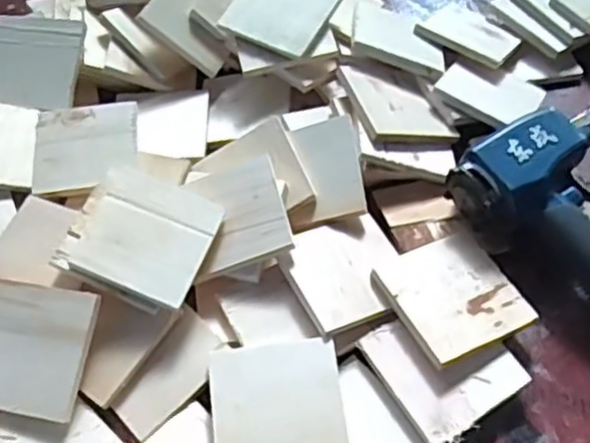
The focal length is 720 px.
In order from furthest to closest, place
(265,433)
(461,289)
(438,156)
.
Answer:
(438,156)
(461,289)
(265,433)

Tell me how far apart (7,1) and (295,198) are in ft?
1.481

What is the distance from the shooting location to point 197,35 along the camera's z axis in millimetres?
675

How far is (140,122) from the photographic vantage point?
2.160 ft

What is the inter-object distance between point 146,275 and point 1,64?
28.2 cm

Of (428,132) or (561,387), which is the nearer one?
(561,387)

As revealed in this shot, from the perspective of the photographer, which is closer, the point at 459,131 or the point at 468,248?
the point at 468,248

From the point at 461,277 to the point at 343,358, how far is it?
108 millimetres

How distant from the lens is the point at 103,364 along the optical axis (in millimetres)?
515

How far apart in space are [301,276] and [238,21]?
0.847 feet

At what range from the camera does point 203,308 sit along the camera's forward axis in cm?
55.0

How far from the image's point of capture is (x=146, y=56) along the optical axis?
67.2 cm

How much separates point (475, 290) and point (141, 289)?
0.246 metres

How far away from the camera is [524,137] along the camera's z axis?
56.1 centimetres

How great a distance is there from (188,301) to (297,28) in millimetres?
275

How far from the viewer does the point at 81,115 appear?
2.063 ft

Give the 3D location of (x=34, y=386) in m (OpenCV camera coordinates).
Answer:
(-0.182, 0.115, 0.499)

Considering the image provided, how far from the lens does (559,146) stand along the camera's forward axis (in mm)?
556

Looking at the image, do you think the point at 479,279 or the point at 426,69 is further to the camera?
the point at 426,69

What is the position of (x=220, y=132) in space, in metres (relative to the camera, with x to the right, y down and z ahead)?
(-0.068, -0.082, 0.652)

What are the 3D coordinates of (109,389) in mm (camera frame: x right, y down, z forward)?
(-133, 120, 512)

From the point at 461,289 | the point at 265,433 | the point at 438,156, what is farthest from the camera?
the point at 438,156

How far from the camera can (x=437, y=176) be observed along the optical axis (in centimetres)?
59.4
